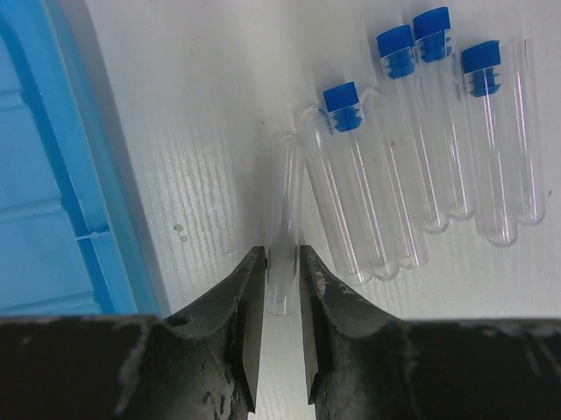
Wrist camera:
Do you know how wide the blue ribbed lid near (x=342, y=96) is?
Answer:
0.5 inches
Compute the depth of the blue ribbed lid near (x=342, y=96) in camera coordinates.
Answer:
5.2 inches
